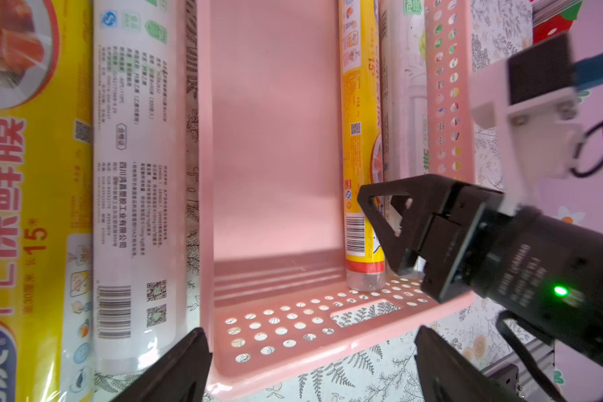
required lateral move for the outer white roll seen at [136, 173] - left
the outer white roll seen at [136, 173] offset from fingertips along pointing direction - 62 mm
